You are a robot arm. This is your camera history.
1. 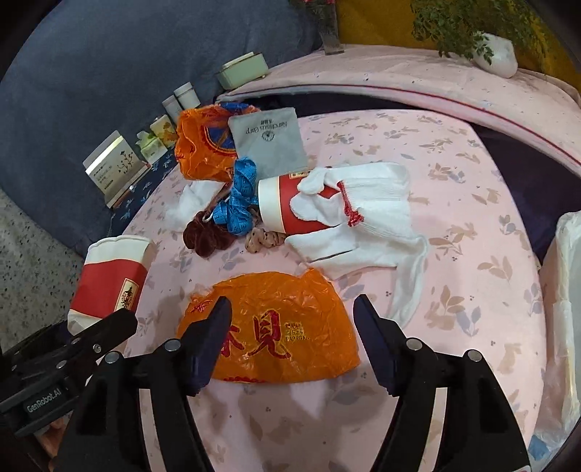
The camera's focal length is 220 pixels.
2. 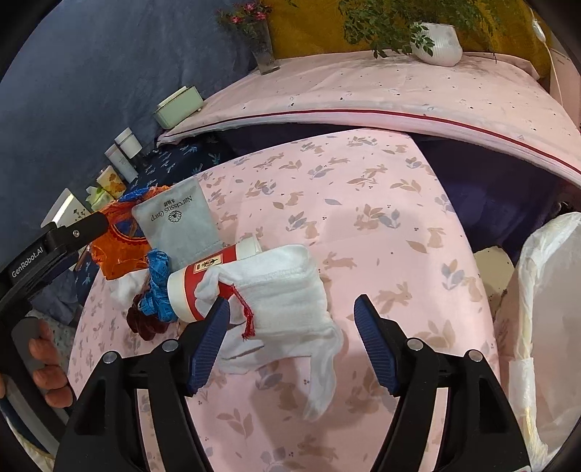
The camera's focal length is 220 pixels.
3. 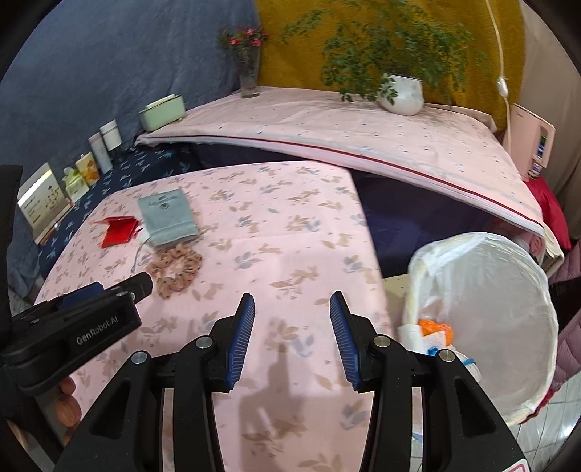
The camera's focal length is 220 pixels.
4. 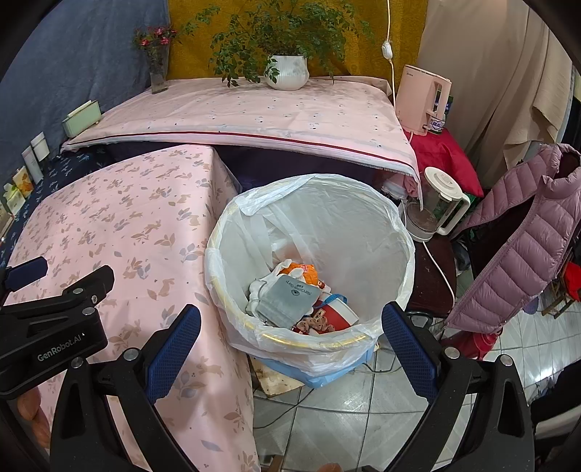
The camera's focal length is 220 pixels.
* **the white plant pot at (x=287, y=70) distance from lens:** 23.3 inches
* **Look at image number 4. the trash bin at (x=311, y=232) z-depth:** 15.8 inches
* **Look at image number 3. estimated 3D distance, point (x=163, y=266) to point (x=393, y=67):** 33.8 inches
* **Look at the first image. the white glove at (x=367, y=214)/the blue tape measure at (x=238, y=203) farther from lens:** The blue tape measure
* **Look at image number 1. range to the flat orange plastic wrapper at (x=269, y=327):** 5.5 inches
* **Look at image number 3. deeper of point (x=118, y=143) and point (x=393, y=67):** Point (x=118, y=143)
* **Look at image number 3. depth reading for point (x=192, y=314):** 8.5 inches
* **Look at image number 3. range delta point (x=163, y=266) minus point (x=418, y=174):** -2.6 inches
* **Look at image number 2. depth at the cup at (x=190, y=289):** 6.5 inches
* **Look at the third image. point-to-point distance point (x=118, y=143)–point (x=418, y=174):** 43.2 inches
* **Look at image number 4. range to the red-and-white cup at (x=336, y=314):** 14.3 inches
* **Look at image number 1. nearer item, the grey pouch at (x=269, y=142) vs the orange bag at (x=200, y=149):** The orange bag
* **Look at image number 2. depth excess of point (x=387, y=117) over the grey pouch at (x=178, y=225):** 2.6 inches
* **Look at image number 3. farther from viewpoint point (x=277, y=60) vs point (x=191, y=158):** Point (x=277, y=60)
